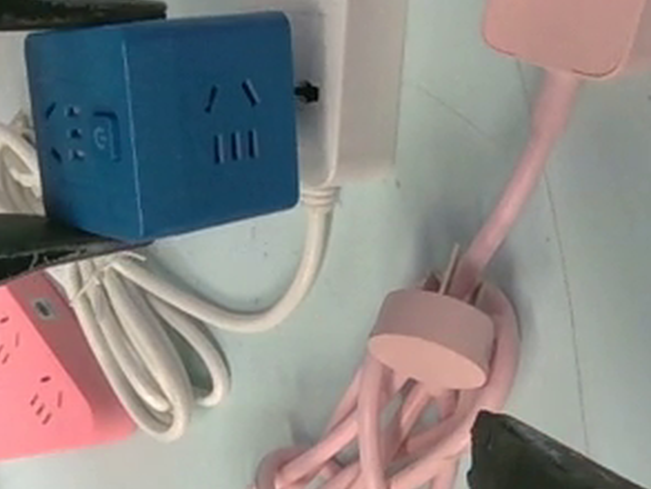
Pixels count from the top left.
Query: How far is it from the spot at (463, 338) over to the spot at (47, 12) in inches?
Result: 5.8
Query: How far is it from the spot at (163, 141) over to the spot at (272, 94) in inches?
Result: 1.6
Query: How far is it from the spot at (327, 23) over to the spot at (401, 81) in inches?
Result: 1.4
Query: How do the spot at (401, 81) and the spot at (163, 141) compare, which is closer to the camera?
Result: spot at (163, 141)
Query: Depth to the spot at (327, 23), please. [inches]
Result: 12.2
